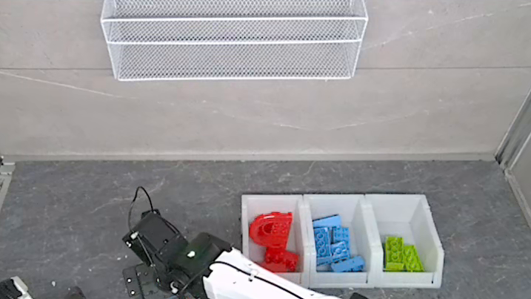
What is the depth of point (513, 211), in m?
1.14
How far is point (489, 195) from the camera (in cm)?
117.2
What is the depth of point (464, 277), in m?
1.04
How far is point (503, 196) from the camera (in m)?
1.18
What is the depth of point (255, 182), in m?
1.19
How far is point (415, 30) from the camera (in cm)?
102.8
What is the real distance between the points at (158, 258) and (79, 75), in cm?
51.8
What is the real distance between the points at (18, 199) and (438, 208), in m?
0.90
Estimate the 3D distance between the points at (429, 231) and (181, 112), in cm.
56.9
